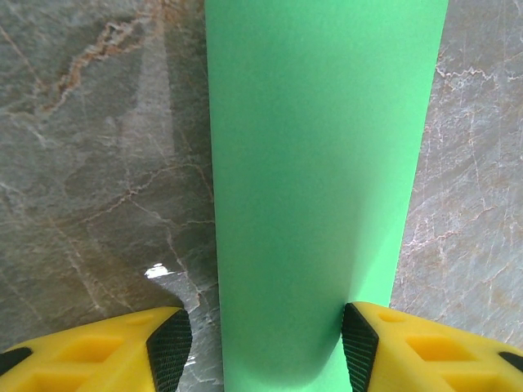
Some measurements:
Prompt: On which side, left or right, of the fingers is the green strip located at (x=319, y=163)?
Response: right

